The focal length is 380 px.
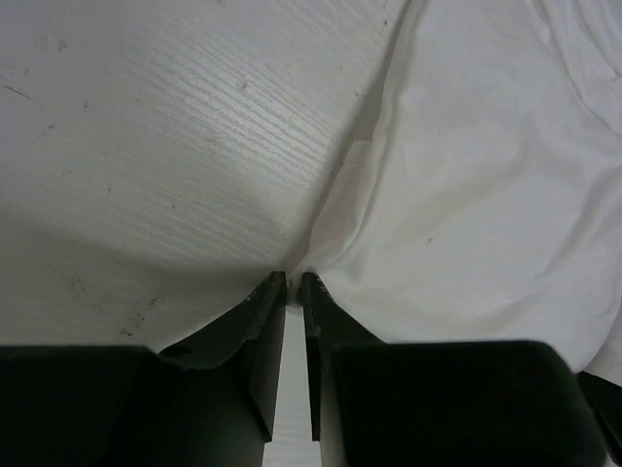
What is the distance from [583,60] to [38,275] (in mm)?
296

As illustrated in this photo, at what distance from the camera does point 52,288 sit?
113 millimetres

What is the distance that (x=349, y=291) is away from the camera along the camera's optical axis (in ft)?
0.576

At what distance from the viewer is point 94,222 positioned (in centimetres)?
11.4

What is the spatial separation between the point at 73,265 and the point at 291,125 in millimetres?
85

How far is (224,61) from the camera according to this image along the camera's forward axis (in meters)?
0.120

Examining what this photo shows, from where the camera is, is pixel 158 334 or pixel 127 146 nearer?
pixel 127 146

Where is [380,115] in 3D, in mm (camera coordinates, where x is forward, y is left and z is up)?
(159, -32, 52)

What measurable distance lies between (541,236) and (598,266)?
11.1 centimetres

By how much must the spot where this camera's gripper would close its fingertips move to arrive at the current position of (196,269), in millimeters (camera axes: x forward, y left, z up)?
(-15, 33, 6)

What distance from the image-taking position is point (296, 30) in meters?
0.130

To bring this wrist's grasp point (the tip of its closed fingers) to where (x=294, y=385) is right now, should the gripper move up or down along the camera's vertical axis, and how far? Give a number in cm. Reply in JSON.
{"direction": "down", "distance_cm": 5.2}

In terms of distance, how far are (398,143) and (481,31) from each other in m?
0.070

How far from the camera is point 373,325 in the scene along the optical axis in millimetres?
193

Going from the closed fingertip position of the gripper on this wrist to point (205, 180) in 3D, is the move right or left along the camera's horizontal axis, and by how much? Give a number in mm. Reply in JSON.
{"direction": "left", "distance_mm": 28}

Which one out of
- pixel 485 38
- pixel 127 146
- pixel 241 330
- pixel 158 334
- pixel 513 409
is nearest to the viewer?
pixel 513 409

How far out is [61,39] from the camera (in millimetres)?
98

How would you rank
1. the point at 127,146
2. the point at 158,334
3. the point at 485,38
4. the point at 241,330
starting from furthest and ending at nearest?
the point at 485,38 > the point at 158,334 > the point at 127,146 > the point at 241,330

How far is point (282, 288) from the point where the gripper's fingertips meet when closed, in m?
0.010

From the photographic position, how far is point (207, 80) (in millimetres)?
119

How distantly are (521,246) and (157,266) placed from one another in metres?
0.226

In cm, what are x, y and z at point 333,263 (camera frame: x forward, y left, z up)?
(16.4, -1.3, -1.0)

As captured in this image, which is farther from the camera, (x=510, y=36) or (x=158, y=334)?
(x=510, y=36)

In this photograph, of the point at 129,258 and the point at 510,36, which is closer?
the point at 129,258

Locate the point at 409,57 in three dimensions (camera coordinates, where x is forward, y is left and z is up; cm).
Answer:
(15.7, -4.4, 7.6)

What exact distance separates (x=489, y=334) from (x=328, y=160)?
0.183m

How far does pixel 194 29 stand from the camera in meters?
0.114
